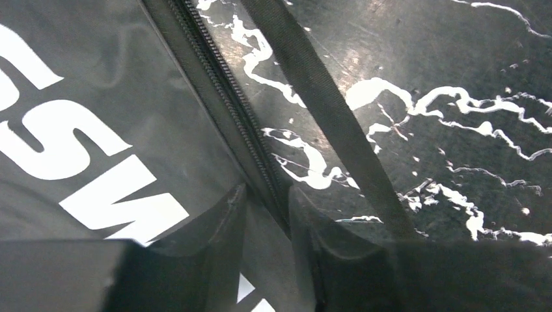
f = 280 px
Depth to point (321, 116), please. around 5.7in
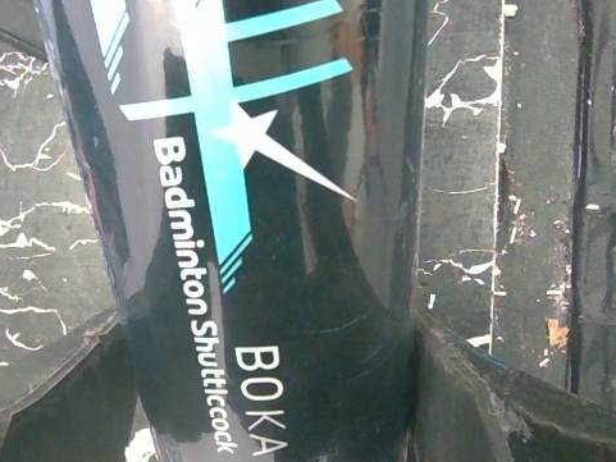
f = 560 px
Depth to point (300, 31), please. around 2.9in
